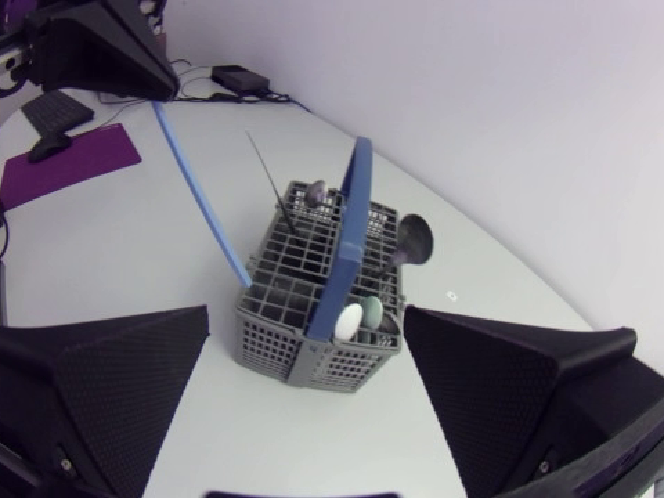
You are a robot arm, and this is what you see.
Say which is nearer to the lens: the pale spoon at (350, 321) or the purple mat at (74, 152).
The pale spoon.
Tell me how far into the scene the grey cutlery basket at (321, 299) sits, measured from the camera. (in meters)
0.219 meters.
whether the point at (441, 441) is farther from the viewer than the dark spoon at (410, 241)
Yes.
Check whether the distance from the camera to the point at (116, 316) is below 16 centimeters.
No.
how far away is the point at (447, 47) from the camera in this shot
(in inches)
22.6 inches.
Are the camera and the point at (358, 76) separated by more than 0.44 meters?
Yes.
